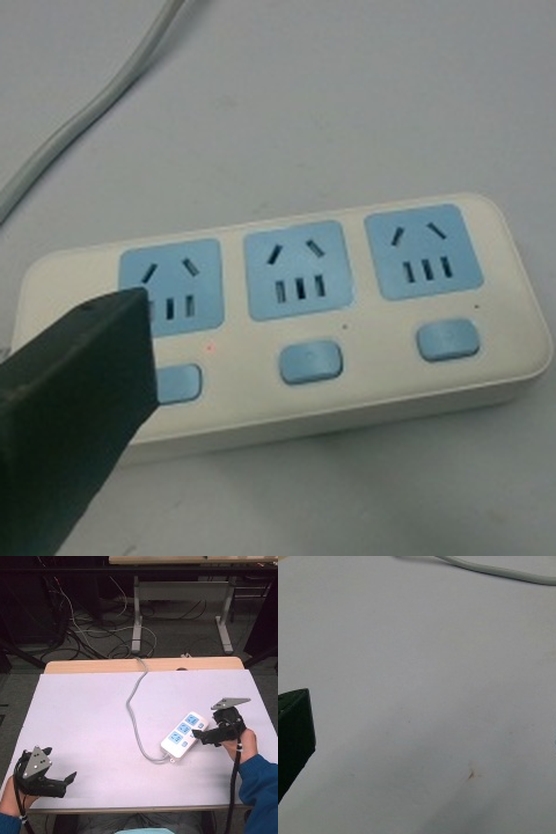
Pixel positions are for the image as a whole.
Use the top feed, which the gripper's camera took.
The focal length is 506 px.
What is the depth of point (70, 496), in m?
0.069
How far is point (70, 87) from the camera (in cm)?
25.7
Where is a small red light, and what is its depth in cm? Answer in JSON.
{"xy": [209, 346], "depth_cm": 15.4}
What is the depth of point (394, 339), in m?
0.154
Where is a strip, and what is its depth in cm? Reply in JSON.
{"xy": [309, 337], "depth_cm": 15.5}
